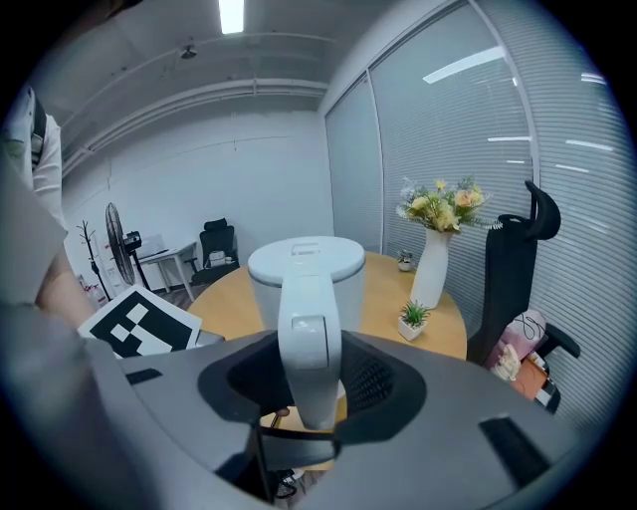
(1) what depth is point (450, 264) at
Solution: approximately 75 centimetres
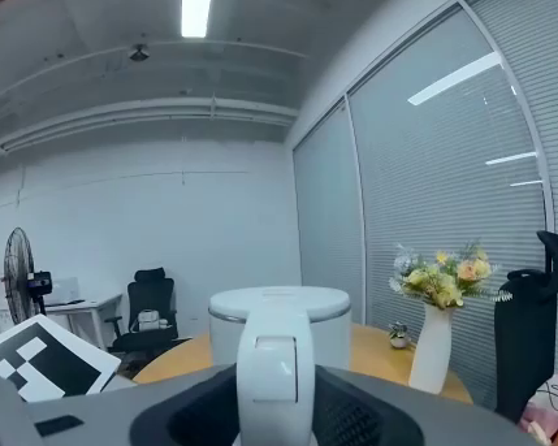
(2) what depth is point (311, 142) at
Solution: approximately 208 centimetres
